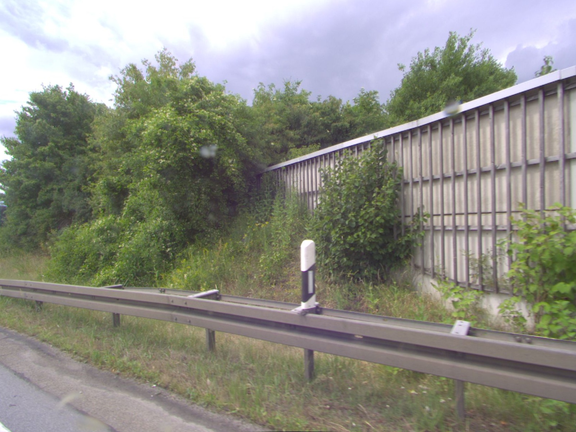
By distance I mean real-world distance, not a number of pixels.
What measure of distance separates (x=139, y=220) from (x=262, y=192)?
11.8ft

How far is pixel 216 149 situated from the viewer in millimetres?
9424

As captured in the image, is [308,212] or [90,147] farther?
[90,147]

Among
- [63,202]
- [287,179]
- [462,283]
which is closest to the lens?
[462,283]

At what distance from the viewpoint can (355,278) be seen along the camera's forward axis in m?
6.29

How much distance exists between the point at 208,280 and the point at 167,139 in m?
3.67

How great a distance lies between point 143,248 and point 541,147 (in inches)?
344

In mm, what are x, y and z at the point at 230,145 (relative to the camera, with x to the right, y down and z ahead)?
(-1581, -1884, 9874)

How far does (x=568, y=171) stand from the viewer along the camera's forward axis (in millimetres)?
3866

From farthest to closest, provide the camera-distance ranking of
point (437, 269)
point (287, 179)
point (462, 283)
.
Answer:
point (287, 179), point (437, 269), point (462, 283)

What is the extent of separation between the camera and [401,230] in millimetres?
6186

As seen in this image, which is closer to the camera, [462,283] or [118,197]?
[462,283]

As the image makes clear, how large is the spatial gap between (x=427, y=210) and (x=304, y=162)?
4139 millimetres

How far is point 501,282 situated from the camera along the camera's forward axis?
14.9 feet

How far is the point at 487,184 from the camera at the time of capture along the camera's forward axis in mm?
4776

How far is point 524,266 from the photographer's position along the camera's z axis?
4102 mm

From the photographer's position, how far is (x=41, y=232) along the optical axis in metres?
16.8

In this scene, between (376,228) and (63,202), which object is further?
(63,202)

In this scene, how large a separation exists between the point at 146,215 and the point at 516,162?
1090cm

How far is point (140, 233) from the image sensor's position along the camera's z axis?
10718mm

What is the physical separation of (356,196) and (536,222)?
109 inches

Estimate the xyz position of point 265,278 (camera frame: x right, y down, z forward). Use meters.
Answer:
(-0.48, 1.27, 7.44)

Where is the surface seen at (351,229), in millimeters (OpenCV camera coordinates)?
(1094, 225, 6022)
